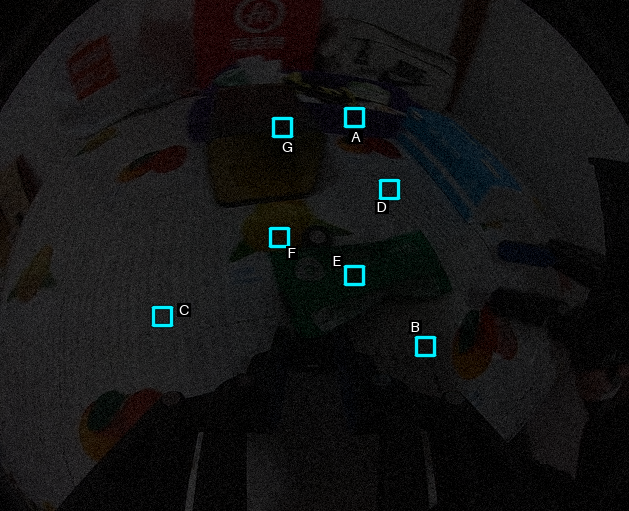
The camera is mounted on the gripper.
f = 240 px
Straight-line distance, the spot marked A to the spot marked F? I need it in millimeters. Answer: Between the spot marked A and the spot marked F, the distance is 193 mm.
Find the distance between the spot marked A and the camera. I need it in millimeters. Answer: The depth of the spot marked A is 241 mm.
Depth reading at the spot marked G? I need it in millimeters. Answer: From the look of it, the spot marked G is 131 mm from the camera.
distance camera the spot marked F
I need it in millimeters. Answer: From the lens, the spot marked F is about 162 mm away.
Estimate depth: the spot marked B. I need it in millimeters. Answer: The spot marked B appears at a camera distance of 134 mm.
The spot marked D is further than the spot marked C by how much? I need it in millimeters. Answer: The depth offset of the spot marked D relative to the spot marked C is 91 mm.
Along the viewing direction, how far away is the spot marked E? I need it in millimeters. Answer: The spot marked E sits 139 mm from the camera.
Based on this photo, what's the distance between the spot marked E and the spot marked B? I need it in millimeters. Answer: The direct distance between the spot marked E and the spot marked B works out to 65 mm.
